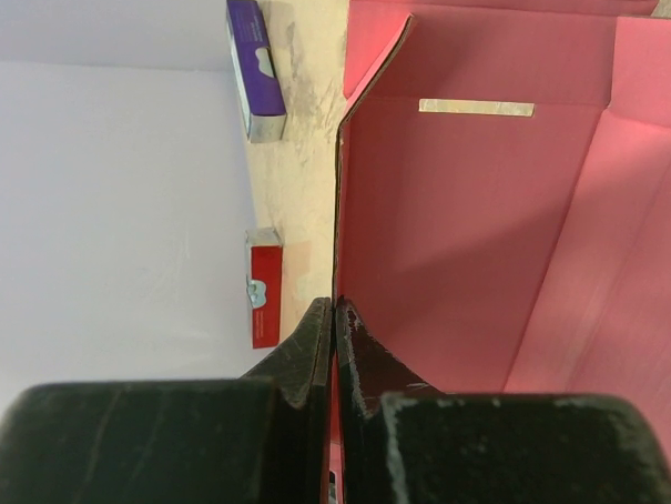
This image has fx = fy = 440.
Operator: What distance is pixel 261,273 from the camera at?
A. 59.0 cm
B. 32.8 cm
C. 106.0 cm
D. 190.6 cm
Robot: A.
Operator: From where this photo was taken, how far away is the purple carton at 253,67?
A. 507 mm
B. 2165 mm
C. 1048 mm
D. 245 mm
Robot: A.
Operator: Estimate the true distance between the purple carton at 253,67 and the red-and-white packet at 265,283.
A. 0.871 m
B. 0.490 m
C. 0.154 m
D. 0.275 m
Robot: D.
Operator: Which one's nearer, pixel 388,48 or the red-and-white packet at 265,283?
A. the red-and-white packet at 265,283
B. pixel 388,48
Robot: B.
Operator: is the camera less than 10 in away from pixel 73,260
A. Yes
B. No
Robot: B.
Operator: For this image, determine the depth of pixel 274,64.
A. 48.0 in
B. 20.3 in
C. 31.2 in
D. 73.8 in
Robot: B.
